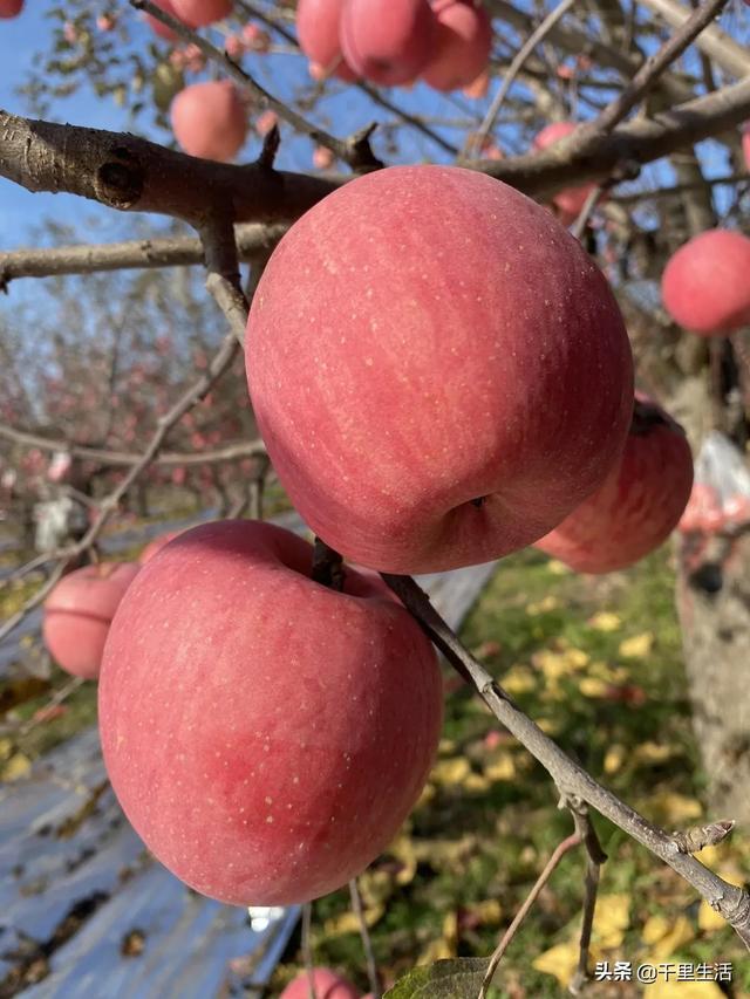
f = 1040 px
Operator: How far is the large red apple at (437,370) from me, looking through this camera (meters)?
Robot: 0.228 meters
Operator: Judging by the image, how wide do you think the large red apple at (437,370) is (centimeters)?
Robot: 8.6 centimeters
